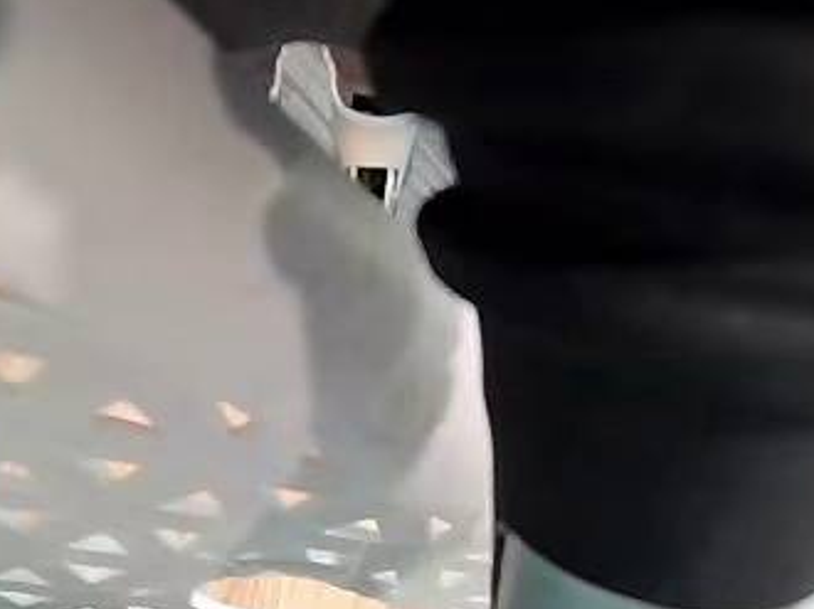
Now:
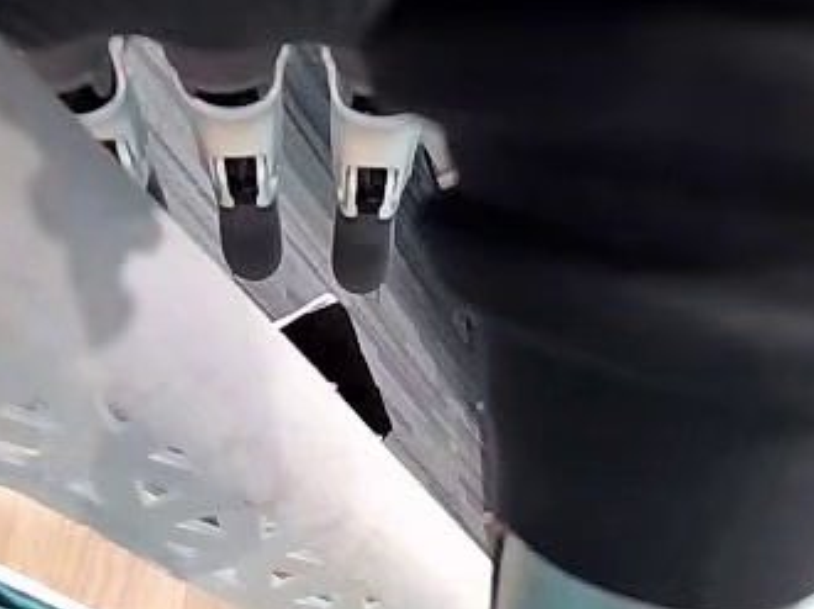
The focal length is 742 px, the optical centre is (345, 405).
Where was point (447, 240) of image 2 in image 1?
on the gripper
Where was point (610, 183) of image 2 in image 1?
on the gripper
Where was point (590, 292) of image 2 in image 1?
on the gripper
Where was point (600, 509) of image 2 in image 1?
on the gripper
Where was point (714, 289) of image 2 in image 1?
on the gripper
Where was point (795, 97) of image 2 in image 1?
on the gripper
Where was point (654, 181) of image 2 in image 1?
on the gripper
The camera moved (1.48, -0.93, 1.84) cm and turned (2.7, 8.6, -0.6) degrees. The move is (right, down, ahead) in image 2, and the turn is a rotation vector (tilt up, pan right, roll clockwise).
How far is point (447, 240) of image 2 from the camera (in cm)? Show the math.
In image 1: it moves with the camera, so can't triangulate
Depth ≈ 5.8 cm
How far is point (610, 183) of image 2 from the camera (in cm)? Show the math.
In image 1: it moves with the camera, so can't triangulate
Depth ≈ 5.0 cm
